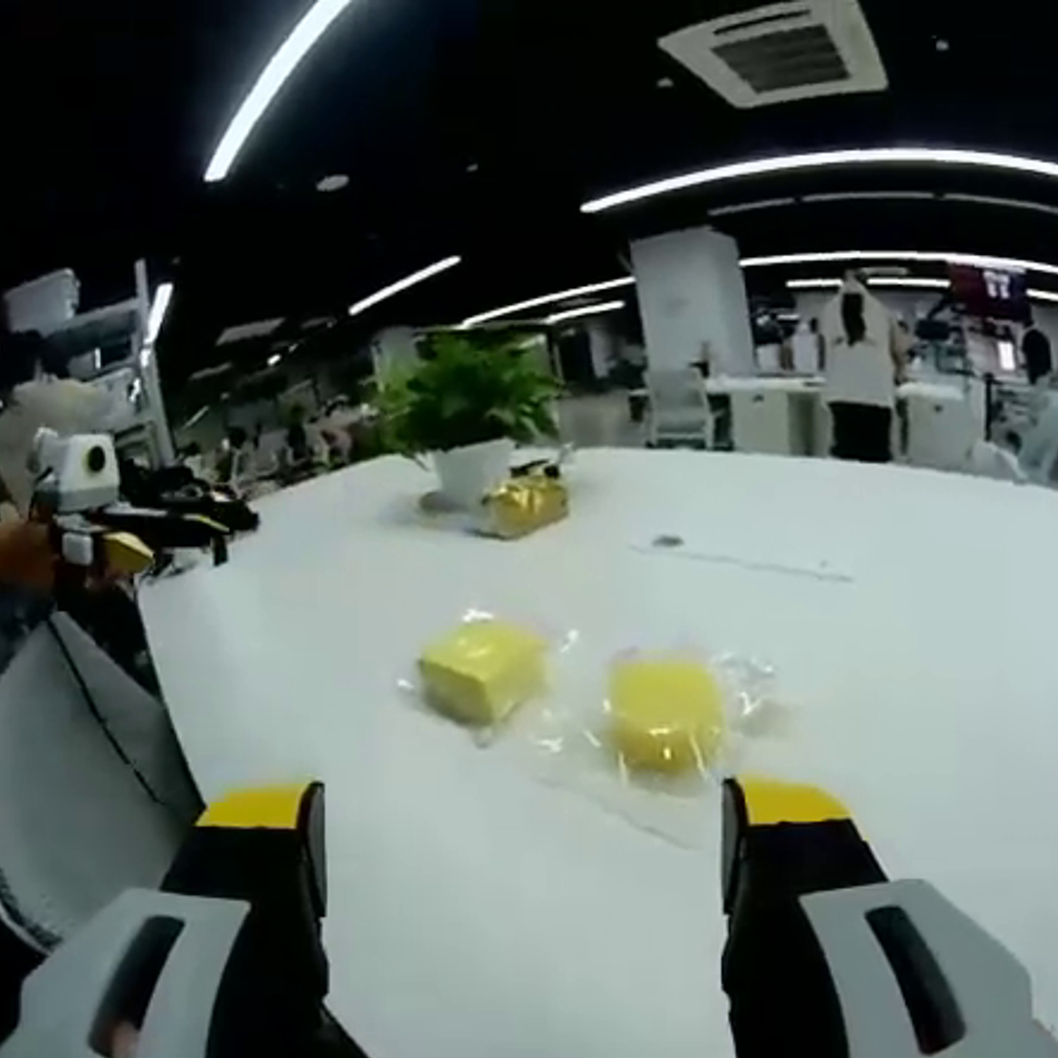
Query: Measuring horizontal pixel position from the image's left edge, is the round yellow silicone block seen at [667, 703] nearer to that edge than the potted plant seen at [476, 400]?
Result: no
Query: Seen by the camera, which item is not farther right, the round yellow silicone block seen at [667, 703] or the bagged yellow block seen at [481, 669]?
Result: the bagged yellow block
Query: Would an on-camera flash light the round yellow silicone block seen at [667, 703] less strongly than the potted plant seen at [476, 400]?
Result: no
